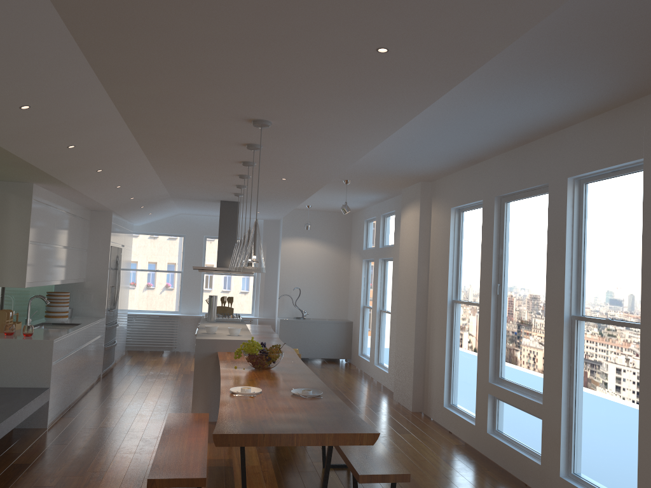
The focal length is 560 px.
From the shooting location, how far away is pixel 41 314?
7.11 m

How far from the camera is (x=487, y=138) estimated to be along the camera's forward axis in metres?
4.56

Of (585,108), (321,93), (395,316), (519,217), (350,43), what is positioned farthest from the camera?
(395,316)

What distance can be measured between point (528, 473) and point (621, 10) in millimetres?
3412

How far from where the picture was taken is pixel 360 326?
31.4 ft

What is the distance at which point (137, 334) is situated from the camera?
10163mm

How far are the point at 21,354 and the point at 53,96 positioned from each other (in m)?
3.10

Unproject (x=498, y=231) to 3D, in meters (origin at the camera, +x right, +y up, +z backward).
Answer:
(1.57, 0.11, -5.14)

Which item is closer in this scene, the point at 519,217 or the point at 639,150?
the point at 639,150

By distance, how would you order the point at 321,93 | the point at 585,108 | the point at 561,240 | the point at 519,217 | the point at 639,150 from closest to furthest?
the point at 321,93, the point at 639,150, the point at 585,108, the point at 561,240, the point at 519,217

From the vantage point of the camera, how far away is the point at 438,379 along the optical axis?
20.2ft

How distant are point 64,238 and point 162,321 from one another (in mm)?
4149

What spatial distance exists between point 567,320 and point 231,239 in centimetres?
507

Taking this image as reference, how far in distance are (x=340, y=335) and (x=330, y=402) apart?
6296 mm

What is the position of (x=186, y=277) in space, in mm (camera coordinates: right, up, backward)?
(-2577, -619, -10458)

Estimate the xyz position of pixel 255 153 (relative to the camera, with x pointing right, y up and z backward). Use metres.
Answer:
(-0.59, 0.76, -4.70)

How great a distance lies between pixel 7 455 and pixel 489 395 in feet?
13.2

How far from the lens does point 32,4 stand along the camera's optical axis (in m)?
2.11

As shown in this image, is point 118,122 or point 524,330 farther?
point 524,330

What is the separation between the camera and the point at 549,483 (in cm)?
408

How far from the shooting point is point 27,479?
398 cm

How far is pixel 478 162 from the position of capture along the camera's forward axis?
547 cm

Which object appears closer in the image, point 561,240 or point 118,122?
point 118,122
